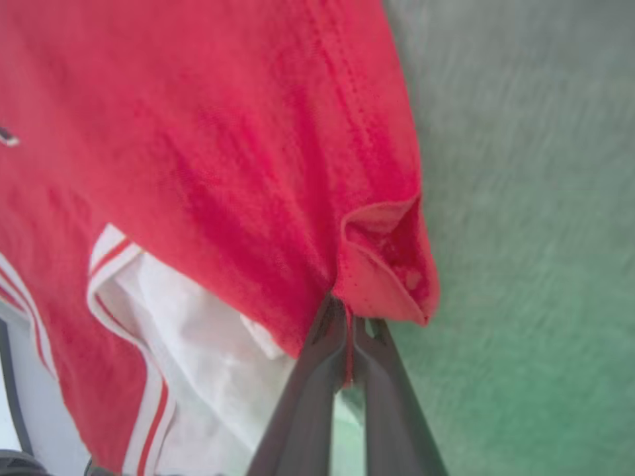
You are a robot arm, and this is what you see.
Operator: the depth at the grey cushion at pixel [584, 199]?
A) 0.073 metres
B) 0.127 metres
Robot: A
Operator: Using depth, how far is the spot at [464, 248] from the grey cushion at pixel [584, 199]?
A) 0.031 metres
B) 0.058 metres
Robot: A
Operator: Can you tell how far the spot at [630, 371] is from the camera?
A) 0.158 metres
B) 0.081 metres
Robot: B
